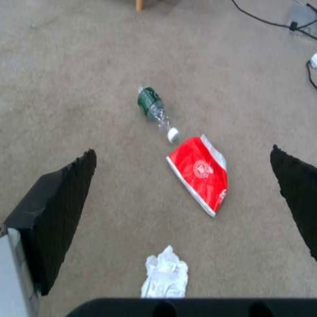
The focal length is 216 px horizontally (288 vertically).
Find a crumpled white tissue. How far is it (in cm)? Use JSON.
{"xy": [165, 274], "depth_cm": 40.7}
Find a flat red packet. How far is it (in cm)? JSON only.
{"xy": [199, 174], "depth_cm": 52.7}
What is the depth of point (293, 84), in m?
0.850
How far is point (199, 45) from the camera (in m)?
0.963
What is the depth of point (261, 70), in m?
0.888
